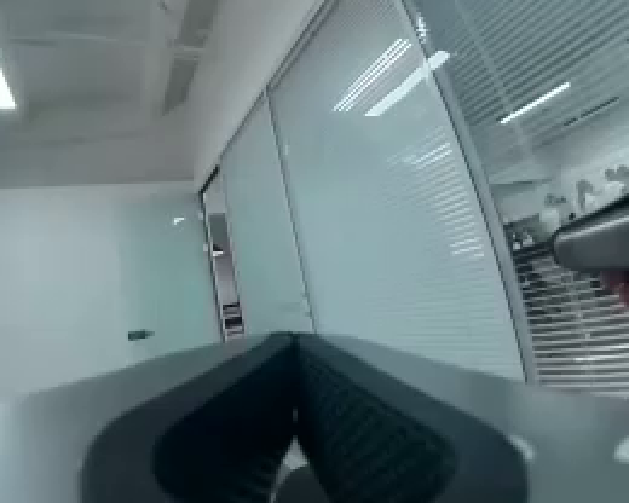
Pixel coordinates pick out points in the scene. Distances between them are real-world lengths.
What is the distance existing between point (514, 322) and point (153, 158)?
11.403ft

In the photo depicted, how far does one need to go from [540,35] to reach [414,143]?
0.486 meters

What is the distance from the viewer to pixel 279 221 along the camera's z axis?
77.99 inches

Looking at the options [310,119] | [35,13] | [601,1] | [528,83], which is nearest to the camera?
[601,1]

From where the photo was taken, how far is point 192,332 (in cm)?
332.3

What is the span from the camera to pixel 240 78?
2172mm

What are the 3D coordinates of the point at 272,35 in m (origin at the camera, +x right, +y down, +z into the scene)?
(-0.224, -1.154, 1.712)

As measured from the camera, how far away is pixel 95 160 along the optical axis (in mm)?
3121

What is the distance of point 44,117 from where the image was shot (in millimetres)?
2922

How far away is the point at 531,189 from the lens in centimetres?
81.2

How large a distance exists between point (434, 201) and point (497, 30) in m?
0.514

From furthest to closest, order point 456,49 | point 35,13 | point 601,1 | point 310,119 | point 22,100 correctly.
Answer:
point 22,100 → point 35,13 → point 310,119 → point 456,49 → point 601,1

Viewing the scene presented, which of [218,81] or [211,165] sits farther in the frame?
[211,165]

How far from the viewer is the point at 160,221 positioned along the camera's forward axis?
3.341 meters

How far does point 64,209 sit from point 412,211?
3161 mm

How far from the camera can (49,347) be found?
2724 mm

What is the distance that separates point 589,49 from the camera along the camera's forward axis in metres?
0.599

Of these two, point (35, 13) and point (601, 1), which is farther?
point (35, 13)

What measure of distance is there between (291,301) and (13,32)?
9.288 feet

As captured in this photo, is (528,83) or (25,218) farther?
(25,218)

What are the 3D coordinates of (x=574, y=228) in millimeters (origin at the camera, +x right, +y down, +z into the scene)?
(145, -7, 182)

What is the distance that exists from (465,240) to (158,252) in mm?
2957

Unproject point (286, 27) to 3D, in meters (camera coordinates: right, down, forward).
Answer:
(-0.134, -1.109, 1.582)
